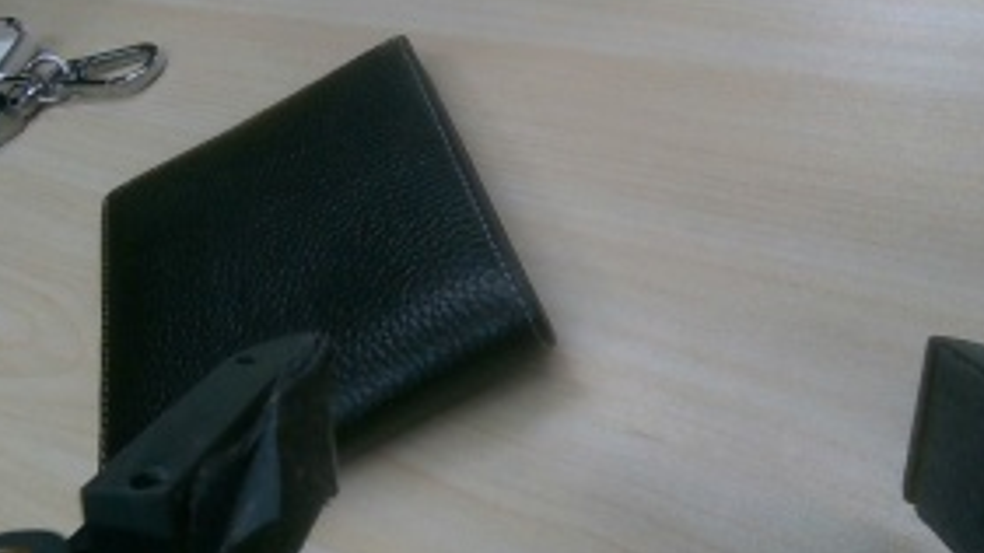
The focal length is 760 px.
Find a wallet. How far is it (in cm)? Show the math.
Pixel: (316, 225)
Opposite edges: (103, 385), (483, 188)
Apparent size = sqrt((483 - 103)^2 + (385 - 188)^2) = 428 px
True size: about 9.7 cm
Distance from the camera = focal length * true size / apparent size = 760 * 9.7 / 428 = 17.2 cm
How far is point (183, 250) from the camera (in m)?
0.187
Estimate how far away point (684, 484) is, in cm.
14.0
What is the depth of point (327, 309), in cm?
16.2
